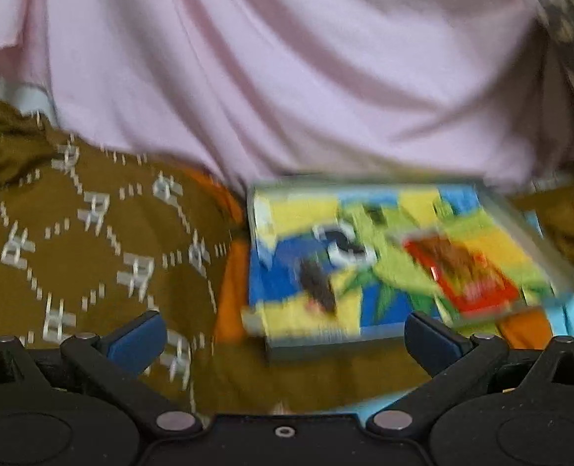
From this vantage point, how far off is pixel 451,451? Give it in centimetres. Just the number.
4.8

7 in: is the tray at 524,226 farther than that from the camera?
yes

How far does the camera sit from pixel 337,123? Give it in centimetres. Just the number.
44.6

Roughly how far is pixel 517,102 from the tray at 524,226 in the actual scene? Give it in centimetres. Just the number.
23.3

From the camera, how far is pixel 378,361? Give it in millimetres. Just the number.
300

